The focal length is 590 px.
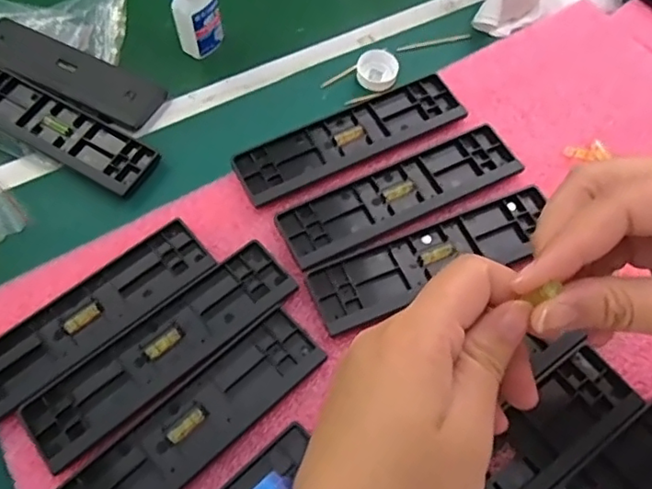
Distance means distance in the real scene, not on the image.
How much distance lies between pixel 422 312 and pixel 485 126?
22.0cm

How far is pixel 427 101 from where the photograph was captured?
412 mm

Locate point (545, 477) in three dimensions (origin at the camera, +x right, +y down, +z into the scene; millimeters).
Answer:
(111, 118, 305)

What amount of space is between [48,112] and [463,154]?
29.7 cm

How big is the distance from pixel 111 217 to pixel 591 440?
12.41 inches

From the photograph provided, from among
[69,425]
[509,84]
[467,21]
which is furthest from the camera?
[467,21]

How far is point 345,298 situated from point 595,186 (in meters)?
0.156

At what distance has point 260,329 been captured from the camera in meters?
0.336

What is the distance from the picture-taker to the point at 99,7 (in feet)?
1.526

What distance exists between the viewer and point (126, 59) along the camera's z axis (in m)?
0.514

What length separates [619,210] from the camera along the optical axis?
0.215 metres

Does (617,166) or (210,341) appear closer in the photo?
(617,166)

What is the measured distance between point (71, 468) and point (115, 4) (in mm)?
348

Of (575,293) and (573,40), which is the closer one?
(575,293)

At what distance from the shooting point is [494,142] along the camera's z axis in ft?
1.298

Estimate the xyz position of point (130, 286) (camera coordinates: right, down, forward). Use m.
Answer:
(-0.116, 0.025, 0.348)

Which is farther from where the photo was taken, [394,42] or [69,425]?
[394,42]

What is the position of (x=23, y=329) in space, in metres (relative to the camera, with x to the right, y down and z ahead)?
(-0.172, 0.048, 0.333)

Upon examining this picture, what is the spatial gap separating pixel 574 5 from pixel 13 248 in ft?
1.455

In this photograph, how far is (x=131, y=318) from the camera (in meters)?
0.339

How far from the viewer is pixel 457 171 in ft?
1.274

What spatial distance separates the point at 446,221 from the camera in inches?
14.65

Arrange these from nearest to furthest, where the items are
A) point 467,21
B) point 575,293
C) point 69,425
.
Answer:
1. point 575,293
2. point 69,425
3. point 467,21
